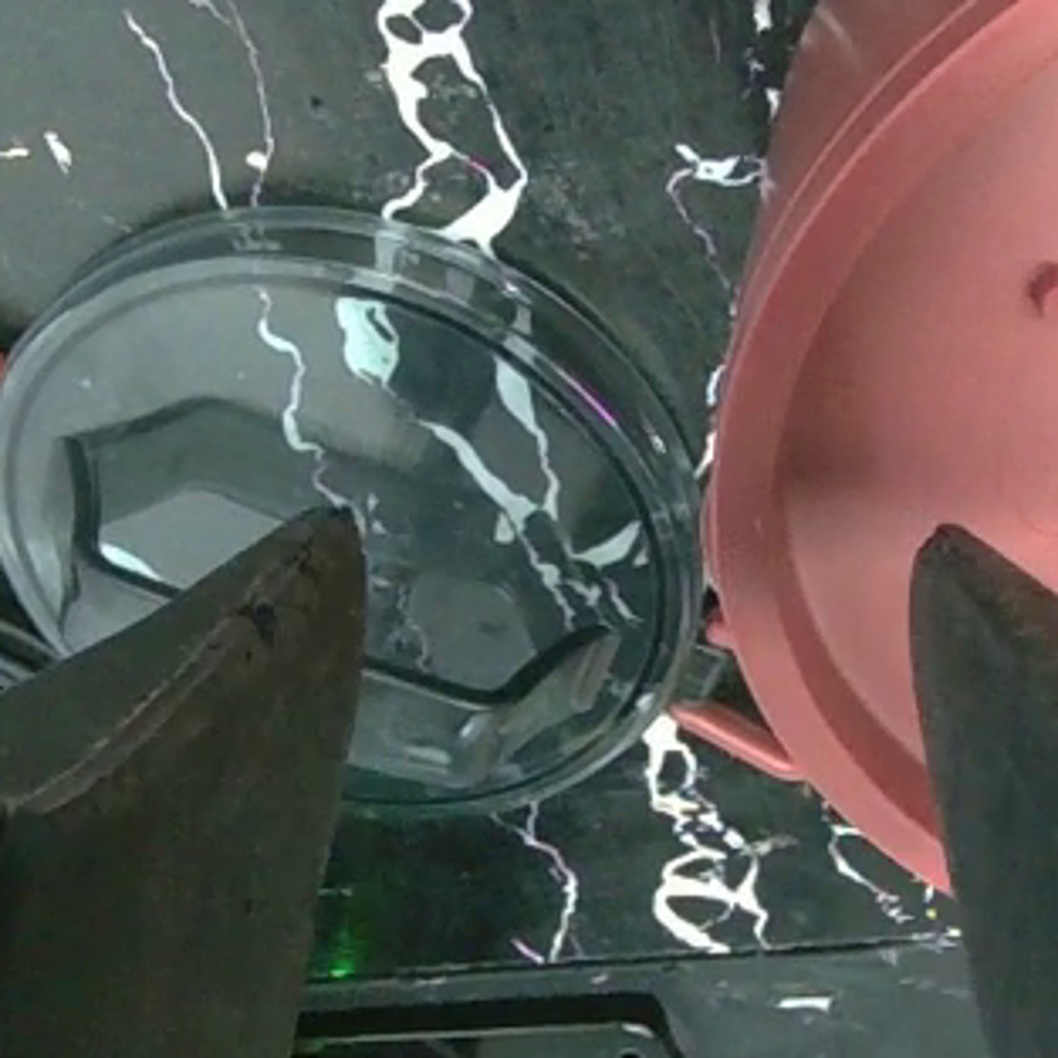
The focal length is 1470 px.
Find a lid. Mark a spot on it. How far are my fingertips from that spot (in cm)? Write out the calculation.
Where the fingertips would meet: at (629, 547), depth ≈ 14.9 cm
Lid: at (285, 359), depth ≈ 27.9 cm
Forward = object depth - fingertip depth = 27.9 - 14.9 = 13.0 cm
Right of the fingertips ≈ -6.8 cm
Down from the fingertips ≈ -2.0 cm
Total distance = √(forward² + right² + down²) = √(13.0² + (-6.8)² + (-2.0)²) = 14.8 cm
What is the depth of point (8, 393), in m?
0.272
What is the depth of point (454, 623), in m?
0.311
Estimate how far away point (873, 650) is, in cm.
17.5
